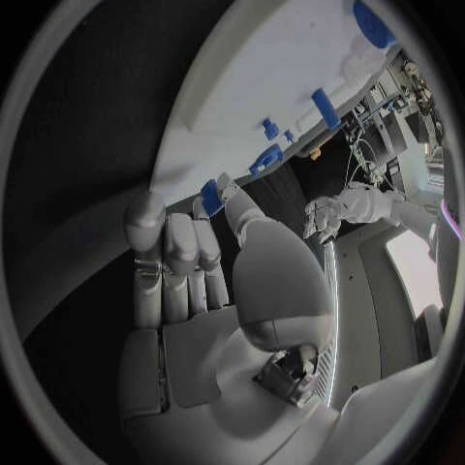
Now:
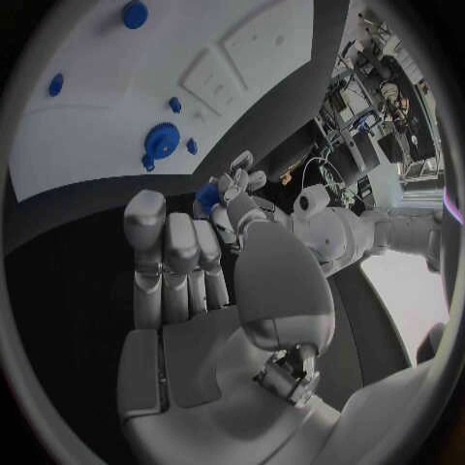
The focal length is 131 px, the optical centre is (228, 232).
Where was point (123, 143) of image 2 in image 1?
[245, 162]
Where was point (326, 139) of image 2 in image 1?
[358, 121]
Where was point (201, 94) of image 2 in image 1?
[296, 131]
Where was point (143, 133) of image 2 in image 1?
[258, 154]
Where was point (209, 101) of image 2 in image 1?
[296, 132]
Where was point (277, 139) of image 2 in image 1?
[319, 132]
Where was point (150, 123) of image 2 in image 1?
[264, 149]
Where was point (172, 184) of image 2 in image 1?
[247, 178]
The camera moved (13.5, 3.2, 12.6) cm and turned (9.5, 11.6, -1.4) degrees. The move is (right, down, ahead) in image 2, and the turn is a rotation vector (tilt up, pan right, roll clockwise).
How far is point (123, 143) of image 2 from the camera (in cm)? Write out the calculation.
Same point in image 1: (245, 162)
Lens distortion: too large to triangulate
Depth by eye ≈ 13.3 cm
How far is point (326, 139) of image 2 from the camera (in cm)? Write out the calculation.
Same point in image 1: (358, 121)
Lens distortion: too large to triangulate
Depth by eye ≈ 84.1 cm
